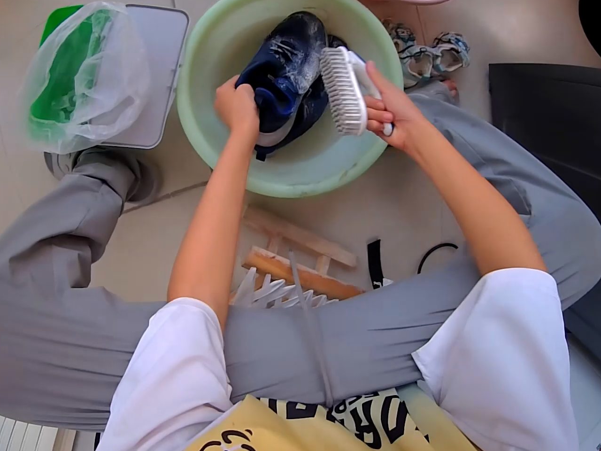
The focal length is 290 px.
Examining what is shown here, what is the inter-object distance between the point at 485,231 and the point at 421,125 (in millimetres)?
142

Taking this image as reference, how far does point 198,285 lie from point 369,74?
0.320 metres

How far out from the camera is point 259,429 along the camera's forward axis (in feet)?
0.493

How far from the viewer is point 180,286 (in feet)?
0.903

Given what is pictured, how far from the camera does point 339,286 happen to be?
428mm

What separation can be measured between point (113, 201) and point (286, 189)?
274 mm

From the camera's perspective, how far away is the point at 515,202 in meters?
0.294

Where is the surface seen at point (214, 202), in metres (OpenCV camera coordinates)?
(-0.099, -0.026, 0.322)

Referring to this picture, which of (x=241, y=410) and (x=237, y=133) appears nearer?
(x=241, y=410)

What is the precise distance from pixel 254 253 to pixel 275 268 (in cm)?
3.7

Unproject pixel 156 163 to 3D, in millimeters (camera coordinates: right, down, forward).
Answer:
(-268, -116, 482)

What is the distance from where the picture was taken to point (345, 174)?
0.470 metres

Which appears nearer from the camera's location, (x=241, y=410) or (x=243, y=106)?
(x=241, y=410)

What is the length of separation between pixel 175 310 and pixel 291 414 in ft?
0.455

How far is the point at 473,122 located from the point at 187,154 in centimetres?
51.3

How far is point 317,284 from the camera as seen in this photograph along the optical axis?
423 millimetres

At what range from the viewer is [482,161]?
0.343 meters

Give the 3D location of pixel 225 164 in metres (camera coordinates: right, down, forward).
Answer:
(-0.092, -0.075, 0.342)

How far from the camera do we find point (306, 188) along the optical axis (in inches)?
18.13

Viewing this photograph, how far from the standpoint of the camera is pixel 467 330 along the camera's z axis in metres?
0.201
